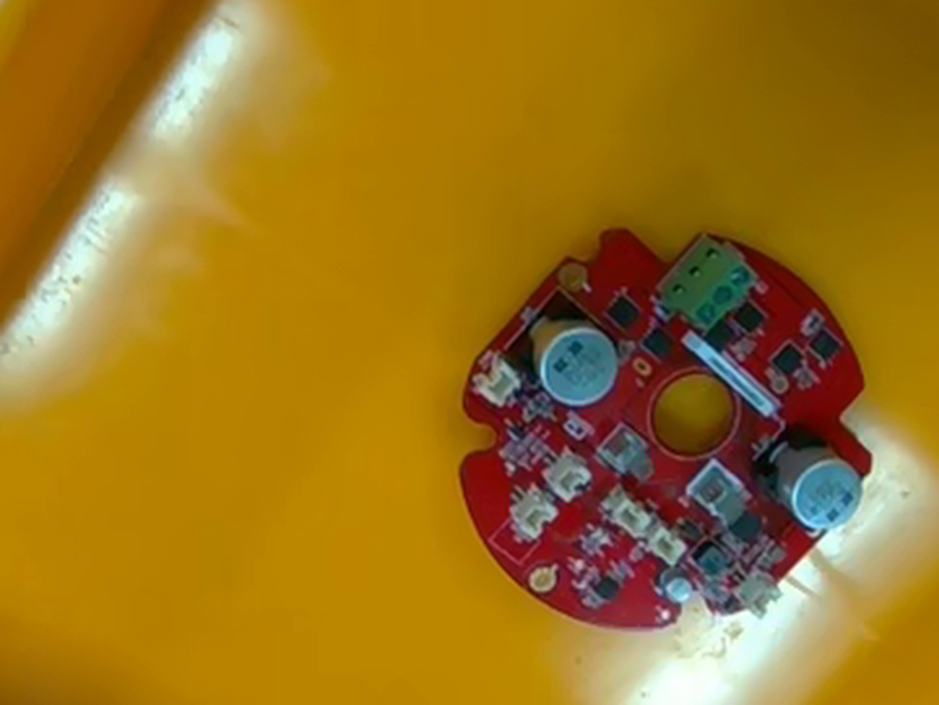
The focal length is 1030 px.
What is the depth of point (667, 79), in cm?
20.7
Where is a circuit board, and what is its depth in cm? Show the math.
Pixel: (586, 498)
Endpoints: (528, 588), (798, 278)
Size in the image = √((798 − 528)² + (588 − 278)²) = 411 px
Real size ≈ 9.0 cm
Distance from the camera = focal length × real size ÷ size in the image = 1030 × 9.0 ÷ 411 = 22.6 cm
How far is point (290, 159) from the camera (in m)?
0.210
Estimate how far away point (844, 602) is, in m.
0.251
